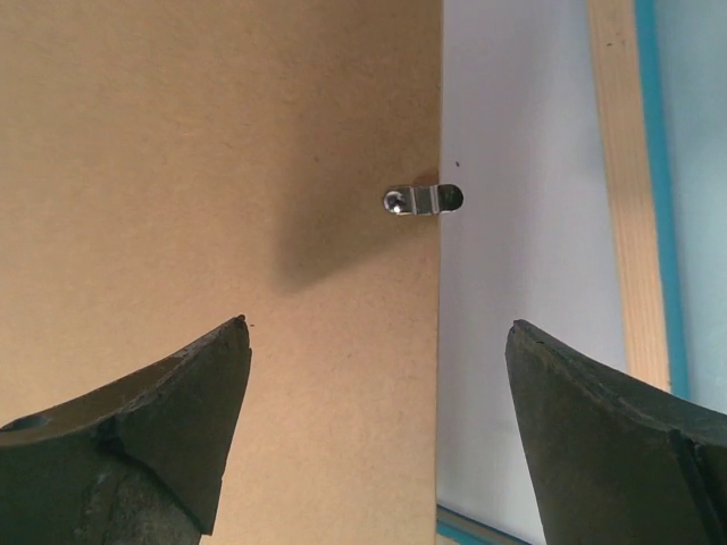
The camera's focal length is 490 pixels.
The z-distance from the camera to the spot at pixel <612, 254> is 7.4 in.
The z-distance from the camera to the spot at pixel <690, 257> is 6.6 in.
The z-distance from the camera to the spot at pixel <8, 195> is 7.6 in.
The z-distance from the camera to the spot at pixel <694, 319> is 6.8 in.
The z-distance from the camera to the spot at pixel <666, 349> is 6.9 in.
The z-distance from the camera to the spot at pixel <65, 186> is 7.0 in.
